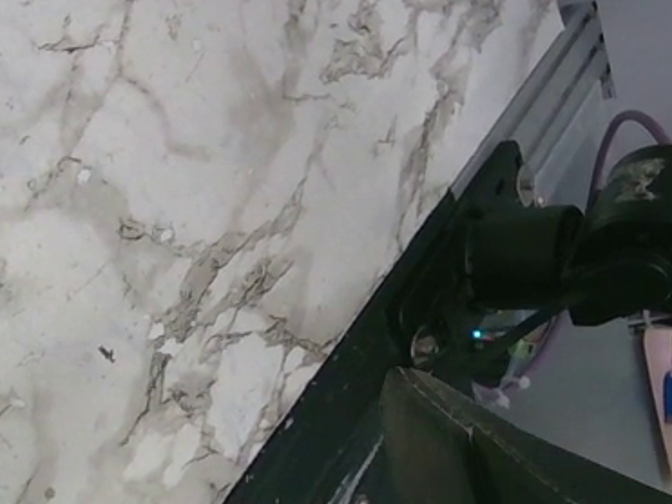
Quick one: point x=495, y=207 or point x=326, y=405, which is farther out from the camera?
point x=495, y=207

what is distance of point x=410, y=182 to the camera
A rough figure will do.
468 mm

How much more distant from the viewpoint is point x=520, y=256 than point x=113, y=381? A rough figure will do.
201 mm

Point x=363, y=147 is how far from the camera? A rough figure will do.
427 mm

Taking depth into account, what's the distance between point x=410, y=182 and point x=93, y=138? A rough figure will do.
231 mm

